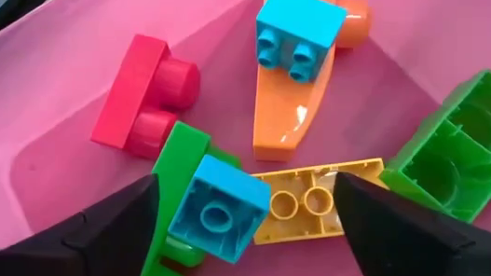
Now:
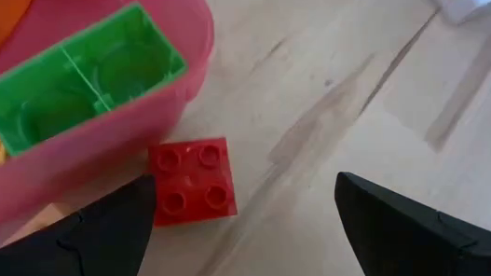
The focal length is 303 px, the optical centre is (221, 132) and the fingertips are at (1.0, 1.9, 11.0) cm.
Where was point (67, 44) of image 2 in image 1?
[449, 116]
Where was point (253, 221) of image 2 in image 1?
out of view
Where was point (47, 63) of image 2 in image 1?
[440, 136]
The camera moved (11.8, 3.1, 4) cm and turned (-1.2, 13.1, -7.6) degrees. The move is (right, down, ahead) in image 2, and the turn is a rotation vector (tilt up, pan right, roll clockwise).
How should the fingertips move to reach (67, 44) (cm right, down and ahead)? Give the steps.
Same point in image 1: (449, 116)
Lens distortion: small
With the camera's turn undone = (449, 116) rotated by (1.2, -13.1, 7.6) degrees = (356, 134)
Shift in x = 356 - 67 = 289 px
Pixels from centre = 356 - 221 = 135 px
Depth = (focal length * move right - pixels from centre * move ahead) / shift = (303 * 11.8 - 135 * 4) / 289 = (3575.4 - 540) / 289 = 3035.4 / 289 = 10.5 cm
Right of the camera = (x - centre x) * depth / focal length = (67 - 221) * 10.5 / 303 = -5.3 cm
Down from the camera = (y - centre y) * depth / focal length = (44 - 132) * 10.5 / 303 = -3.0 cm
Offset = (right, down, depth) - fingertips = (-5.3, -3.0, 10.5) - (1.0, 1.9, 11.0) = (-6.3, -4.9, -0.5) cm
If I closed now, would that point be between the fingertips? no
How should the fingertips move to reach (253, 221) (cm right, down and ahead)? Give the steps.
Same point in image 1: out of view, so can't triangulate
Depth ≈ 13.8 cm
Right of the camera = (x - centre x) * depth / focal length = (253 - 221) * 13.8 / 303 = 1.5 cm
Down from the camera = (y - centre y) * depth / focal length = (221 - 132) * 13.8 / 303 = 4.1 cm
Offset = (right, down, depth) - fingertips = (1.5, 4.1, 13.8) - (1.0, 1.9, 11.0) = (0.5, 2.2, 2.8) cm
If I closed now, would that point be between the fingertips? no
